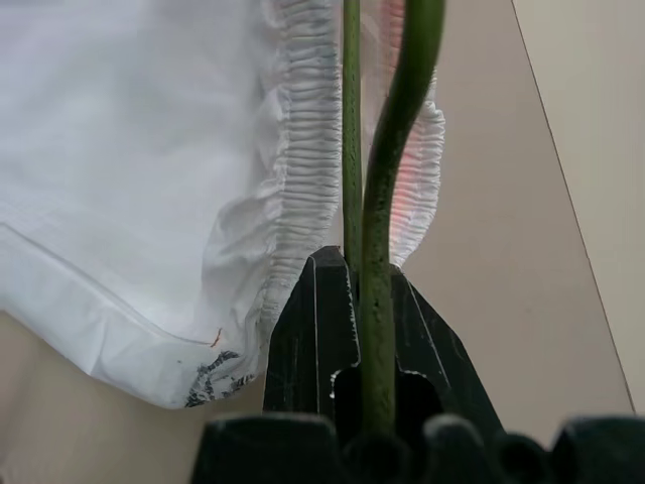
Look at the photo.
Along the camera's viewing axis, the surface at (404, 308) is 68 mm out.
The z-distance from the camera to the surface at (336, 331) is 64 mm.
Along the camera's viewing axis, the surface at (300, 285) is 73 mm out.
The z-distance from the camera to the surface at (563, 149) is 311 mm.
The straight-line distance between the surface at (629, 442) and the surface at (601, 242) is 327 mm.
